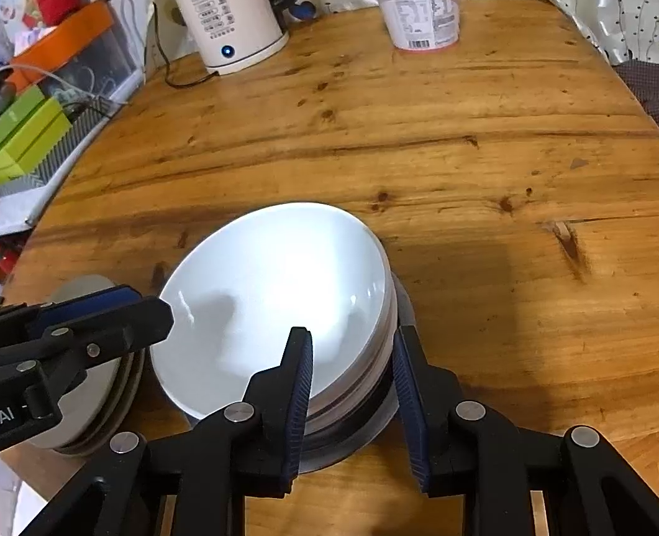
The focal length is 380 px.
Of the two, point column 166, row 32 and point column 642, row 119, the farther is point column 166, row 32.
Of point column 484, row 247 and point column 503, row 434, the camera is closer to point column 503, row 434.
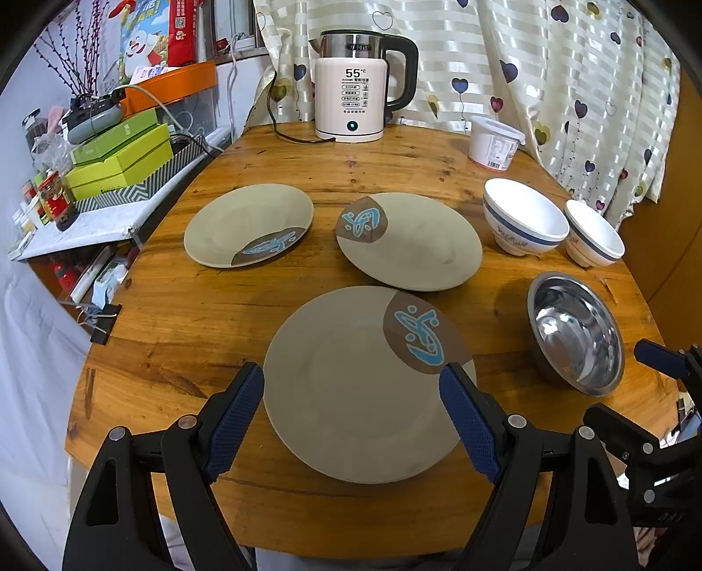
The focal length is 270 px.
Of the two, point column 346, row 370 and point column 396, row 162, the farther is point column 396, row 162.
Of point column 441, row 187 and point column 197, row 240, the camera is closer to point column 197, row 240.
